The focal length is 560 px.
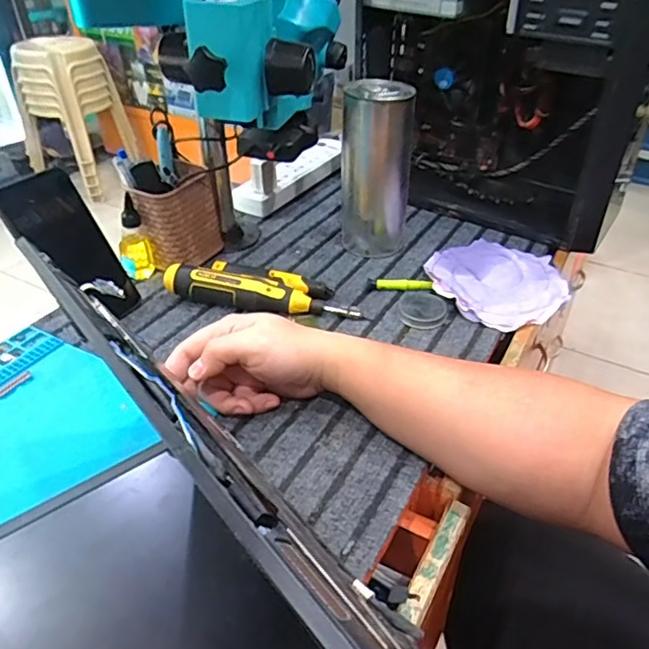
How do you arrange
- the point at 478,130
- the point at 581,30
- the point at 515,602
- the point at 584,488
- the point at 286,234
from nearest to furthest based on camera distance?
1. the point at 584,488
2. the point at 515,602
3. the point at 581,30
4. the point at 286,234
5. the point at 478,130

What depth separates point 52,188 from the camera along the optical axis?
586mm

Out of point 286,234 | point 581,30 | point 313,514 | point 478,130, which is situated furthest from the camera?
point 478,130

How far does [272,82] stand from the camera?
56.3 centimetres

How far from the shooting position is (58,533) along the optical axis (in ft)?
1.353

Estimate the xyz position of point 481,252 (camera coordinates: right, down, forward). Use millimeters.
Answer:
(207, -94, 720)

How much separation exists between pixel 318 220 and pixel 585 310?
1408 millimetres

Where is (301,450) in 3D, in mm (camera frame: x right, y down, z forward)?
(-19, 107, 481)

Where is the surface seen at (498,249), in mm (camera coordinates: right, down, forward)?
(229, -99, 718)

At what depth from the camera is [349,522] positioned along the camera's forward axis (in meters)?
0.425

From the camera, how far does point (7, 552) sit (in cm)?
40.7

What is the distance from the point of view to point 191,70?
50.9 centimetres

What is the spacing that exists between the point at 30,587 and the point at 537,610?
44.4 cm

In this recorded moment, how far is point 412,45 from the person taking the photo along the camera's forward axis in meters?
0.887

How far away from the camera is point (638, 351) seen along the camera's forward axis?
1.761 metres

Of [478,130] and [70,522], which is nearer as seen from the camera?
[70,522]

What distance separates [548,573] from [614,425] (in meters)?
0.226

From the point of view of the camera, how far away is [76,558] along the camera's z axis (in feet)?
1.305

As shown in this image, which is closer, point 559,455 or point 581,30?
point 559,455

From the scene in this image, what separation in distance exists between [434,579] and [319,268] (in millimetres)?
421

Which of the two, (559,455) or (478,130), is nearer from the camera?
(559,455)

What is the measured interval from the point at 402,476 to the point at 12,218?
1.454 ft

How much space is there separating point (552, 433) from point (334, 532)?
0.177m
